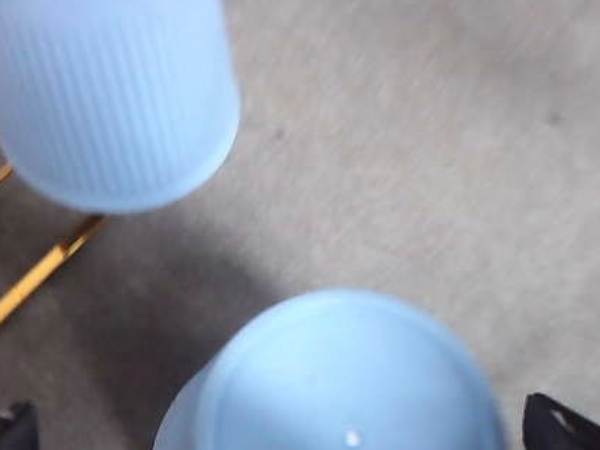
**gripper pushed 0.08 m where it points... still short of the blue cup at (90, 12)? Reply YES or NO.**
NO

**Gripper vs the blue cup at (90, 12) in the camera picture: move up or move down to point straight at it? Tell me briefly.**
Should be up.

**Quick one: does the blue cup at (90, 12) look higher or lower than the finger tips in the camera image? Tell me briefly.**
The blue cup at (90, 12) is higher in the camera image.

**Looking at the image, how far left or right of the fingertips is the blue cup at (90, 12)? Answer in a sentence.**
It comes to 0.044 m to the left.

